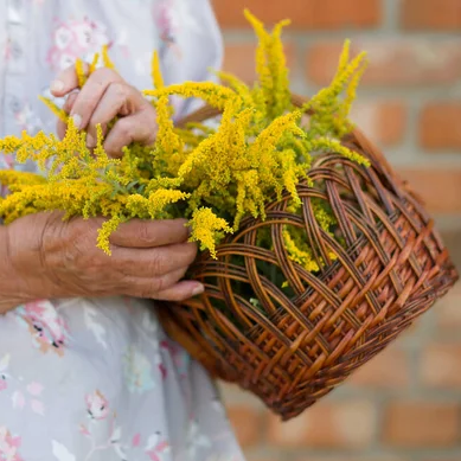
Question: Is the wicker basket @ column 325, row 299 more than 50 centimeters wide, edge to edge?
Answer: No.

